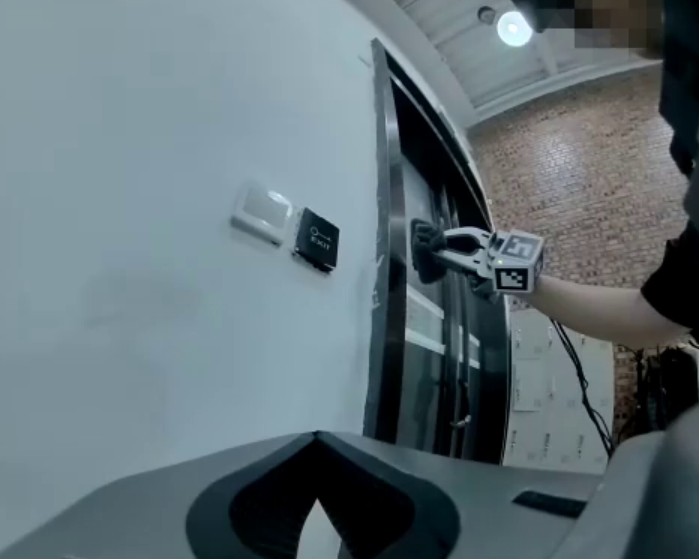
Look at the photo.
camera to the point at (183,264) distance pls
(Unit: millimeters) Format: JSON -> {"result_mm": 218}
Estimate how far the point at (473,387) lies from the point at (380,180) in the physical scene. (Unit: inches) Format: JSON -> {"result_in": 60.3}
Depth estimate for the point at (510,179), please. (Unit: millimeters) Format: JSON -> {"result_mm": 2888}
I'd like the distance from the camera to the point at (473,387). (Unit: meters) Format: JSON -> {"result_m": 1.417}
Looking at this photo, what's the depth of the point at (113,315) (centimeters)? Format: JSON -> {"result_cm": 15.1}
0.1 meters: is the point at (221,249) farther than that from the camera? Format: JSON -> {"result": true}
